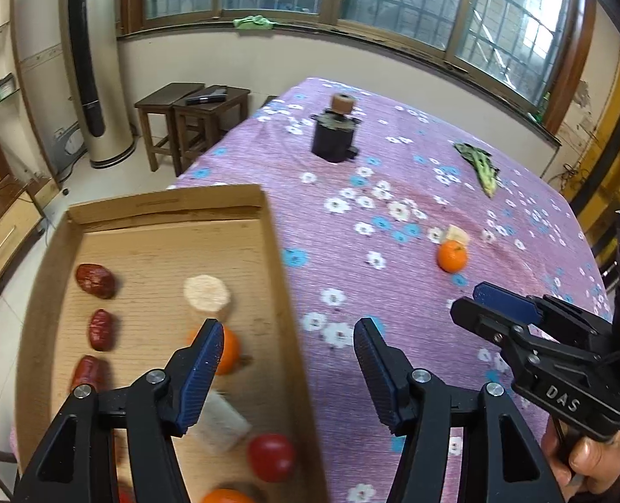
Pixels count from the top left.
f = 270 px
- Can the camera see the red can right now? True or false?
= false
- Estimate how far from the lens the spot at pixel x=155, y=374 is. I need it in cm.
= 7.0
- Which is the more distant of the spot at pixel x=101, y=141 and the cardboard tray near x=279, y=282?
= spot at pixel x=101, y=141
- What's the distance from my viewpoint to the spot at pixel x=157, y=429 in cm?
= 4.9
